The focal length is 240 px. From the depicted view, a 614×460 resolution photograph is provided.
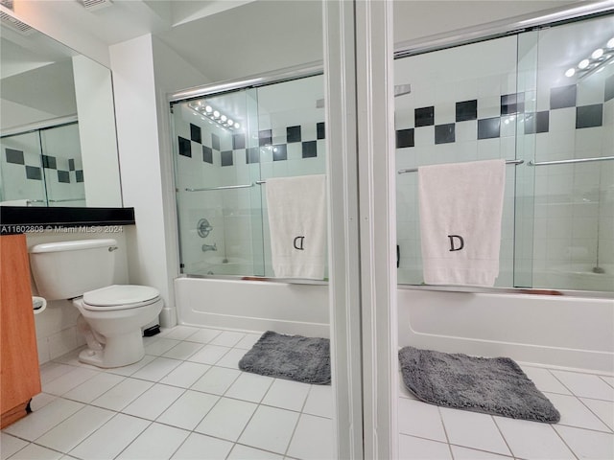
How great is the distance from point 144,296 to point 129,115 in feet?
4.05

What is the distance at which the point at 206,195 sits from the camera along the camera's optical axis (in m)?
1.89

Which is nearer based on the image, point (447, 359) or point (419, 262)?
point (447, 359)

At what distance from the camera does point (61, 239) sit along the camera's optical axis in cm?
131

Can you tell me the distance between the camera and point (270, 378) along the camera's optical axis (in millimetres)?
1105

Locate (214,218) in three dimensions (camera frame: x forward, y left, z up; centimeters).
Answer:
(194, 76, 10)

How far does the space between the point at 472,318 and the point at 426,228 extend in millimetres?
514

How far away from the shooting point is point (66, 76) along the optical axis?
4.95 feet

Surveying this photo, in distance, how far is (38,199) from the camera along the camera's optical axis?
138cm

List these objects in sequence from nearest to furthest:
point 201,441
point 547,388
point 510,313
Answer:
point 201,441 → point 547,388 → point 510,313

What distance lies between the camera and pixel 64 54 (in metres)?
1.46

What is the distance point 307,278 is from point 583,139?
6.38ft

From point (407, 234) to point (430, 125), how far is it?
2.71 ft

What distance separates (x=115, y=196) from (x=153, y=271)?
584mm

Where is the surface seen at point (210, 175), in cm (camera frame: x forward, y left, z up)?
(193, 79, 44)

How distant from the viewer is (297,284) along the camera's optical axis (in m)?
1.44

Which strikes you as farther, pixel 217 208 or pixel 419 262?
pixel 217 208

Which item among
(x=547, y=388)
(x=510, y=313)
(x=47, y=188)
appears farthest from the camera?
(x=47, y=188)

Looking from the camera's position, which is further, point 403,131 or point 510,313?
point 403,131

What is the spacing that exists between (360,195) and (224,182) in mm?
1733

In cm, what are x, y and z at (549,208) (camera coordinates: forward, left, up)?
(154, -158, 14)

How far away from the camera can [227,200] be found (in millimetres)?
1924

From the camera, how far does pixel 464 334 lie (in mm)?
1223
